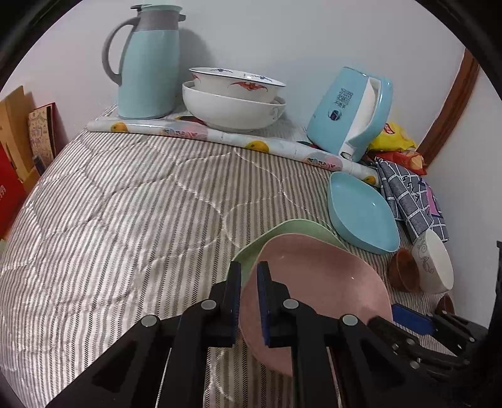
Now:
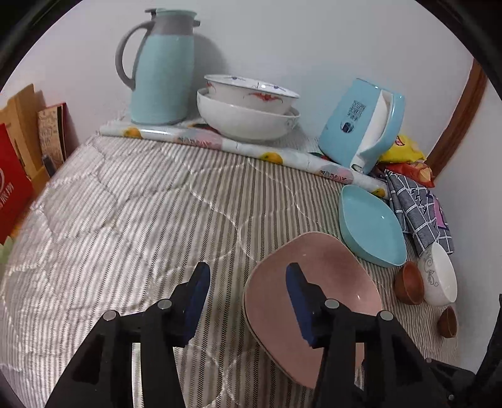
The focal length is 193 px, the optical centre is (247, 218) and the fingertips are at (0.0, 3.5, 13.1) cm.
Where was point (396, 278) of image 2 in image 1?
[389, 265]
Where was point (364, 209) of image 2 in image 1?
[354, 196]
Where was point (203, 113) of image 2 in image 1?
[188, 104]
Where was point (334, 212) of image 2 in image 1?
[323, 199]
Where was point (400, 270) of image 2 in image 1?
[393, 257]
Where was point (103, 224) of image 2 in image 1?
[89, 218]
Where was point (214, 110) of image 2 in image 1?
[199, 101]
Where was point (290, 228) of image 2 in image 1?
[277, 215]
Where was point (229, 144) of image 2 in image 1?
[215, 135]
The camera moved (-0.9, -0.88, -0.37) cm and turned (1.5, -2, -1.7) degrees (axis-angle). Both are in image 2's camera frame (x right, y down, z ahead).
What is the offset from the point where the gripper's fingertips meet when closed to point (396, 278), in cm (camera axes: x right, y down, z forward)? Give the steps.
Match in image 1: (389, 265)
Lens distortion: too large to triangulate
Depth ≈ 21.6 cm
Right of the camera ≈ 22.4 cm
Down from the camera ≈ 9.2 cm
From the fingertips = (right, down, depth) − fingertips = (22.4, 9.2, 21.6) − (0.0, 3.5, 13.1) = (22.4, 5.7, 8.5) cm
Is that point where the fingertips would close? no
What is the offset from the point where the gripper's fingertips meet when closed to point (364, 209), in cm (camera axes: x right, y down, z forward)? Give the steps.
Match in image 1: (354, 196)
Lens distortion: too large to triangulate
Depth ≈ 29.6 cm
Right of the camera ≈ 20.5 cm
Down from the camera ≈ -1.5 cm
From the fingertips = (right, down, depth) − fingertips = (20.5, -1.5, 29.6) − (0.0, 3.5, 13.1) = (20.5, -5.0, 16.5) cm
Is that point where the fingertips would close? no
